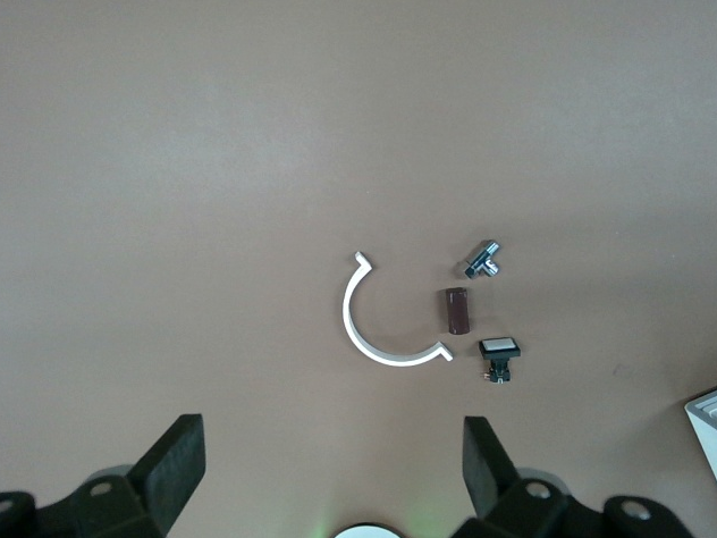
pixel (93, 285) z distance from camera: 652mm
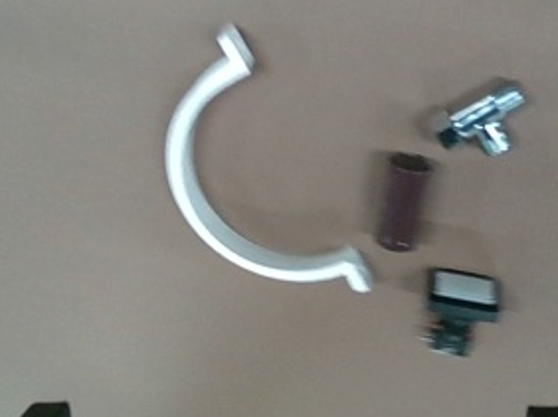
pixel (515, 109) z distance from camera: 483mm
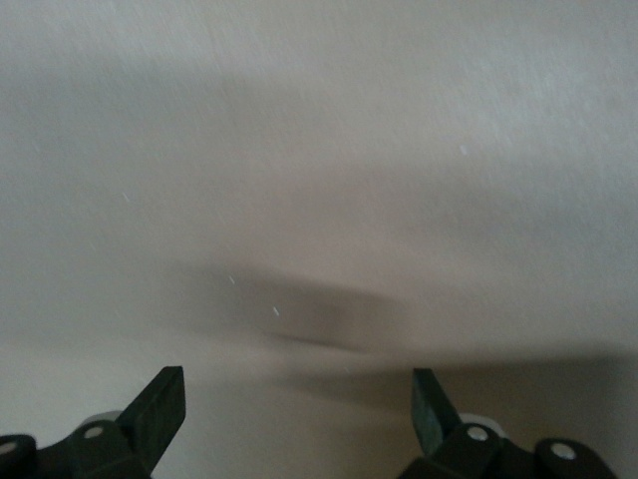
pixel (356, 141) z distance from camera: 156mm
